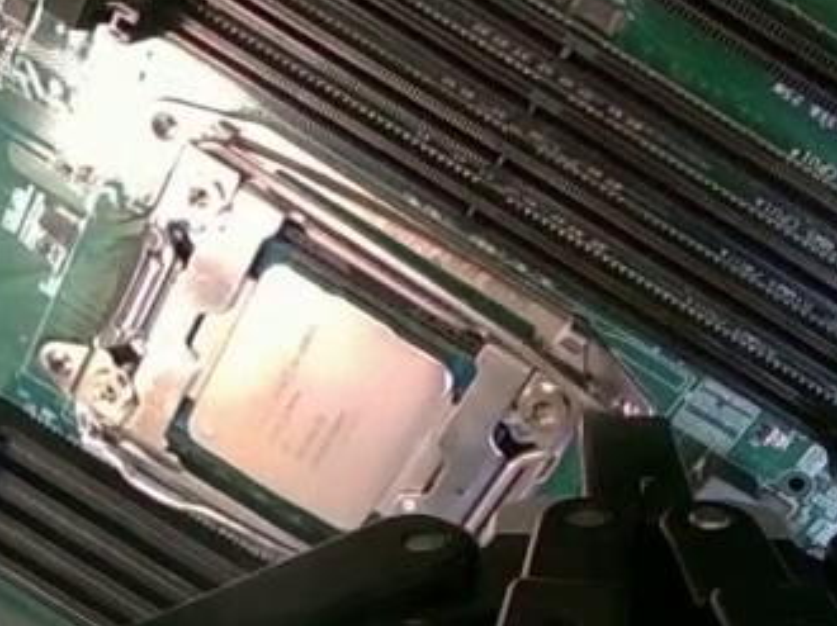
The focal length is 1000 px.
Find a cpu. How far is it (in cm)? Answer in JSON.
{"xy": [320, 391], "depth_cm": 17.7}
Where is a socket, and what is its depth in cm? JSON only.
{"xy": [495, 449], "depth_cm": 17.6}
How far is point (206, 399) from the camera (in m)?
0.183
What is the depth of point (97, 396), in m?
0.189
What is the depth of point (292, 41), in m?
0.162
